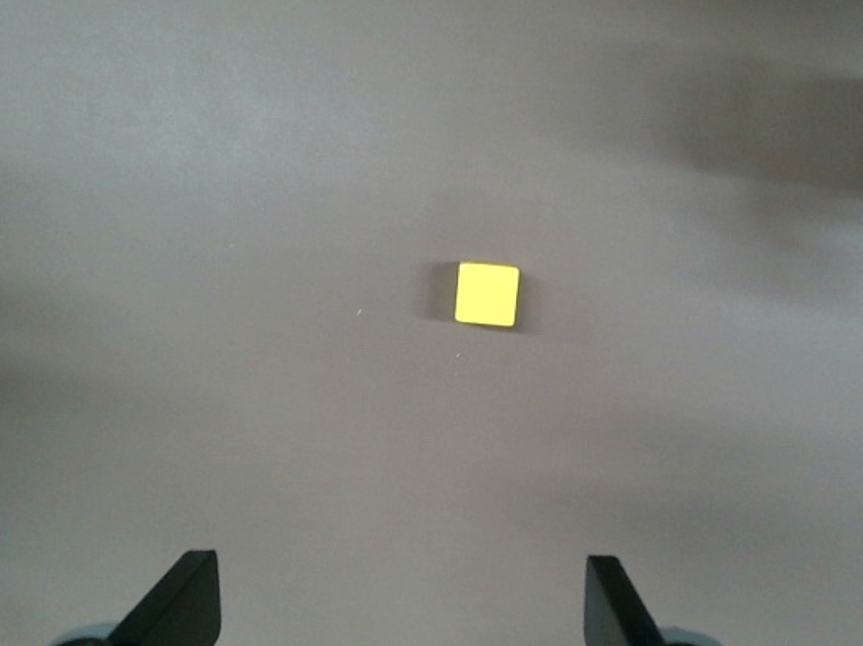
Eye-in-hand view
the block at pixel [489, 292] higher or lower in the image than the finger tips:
higher
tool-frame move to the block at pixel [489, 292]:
right: 5 cm, then up: 6 cm, then forward: 38 cm
